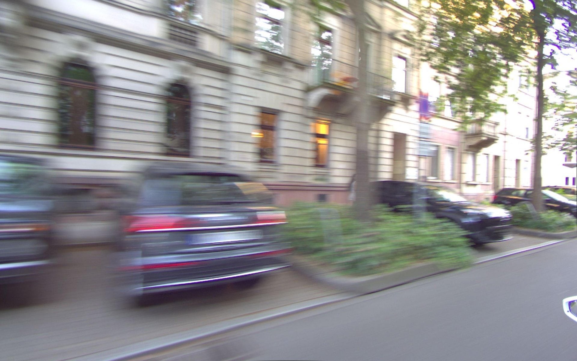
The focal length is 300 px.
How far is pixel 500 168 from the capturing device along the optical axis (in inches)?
852

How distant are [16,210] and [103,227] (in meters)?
4.31

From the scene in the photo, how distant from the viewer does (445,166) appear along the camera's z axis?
1778 centimetres

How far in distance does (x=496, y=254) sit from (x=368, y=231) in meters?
3.71

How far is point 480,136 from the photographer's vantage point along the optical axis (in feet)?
57.0

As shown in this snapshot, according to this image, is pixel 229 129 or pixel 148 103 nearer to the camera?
pixel 148 103

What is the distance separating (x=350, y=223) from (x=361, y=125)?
169cm

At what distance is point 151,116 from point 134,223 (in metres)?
6.41

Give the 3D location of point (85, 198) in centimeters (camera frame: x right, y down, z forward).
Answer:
(-554, 40, 799)

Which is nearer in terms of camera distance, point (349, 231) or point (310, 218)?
point (349, 231)

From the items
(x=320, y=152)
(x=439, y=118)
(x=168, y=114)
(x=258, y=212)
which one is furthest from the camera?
(x=439, y=118)

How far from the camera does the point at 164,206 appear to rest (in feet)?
9.49

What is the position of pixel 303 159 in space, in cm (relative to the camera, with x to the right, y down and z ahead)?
(48, -87, 1160)

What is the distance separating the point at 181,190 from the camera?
3.25m

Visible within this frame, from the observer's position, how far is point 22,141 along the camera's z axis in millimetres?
6964

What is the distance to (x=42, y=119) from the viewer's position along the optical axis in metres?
7.19

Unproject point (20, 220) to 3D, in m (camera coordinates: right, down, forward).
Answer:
(-2.67, 0.36, 2.93)

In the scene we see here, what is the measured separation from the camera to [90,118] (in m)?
12.7

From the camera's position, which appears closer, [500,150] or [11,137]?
[11,137]

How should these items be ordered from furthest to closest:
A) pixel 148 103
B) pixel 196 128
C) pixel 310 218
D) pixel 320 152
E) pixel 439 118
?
pixel 439 118 → pixel 320 152 → pixel 196 128 → pixel 148 103 → pixel 310 218

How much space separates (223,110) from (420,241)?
23.6 ft

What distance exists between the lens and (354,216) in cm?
535

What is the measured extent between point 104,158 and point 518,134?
92.0 feet
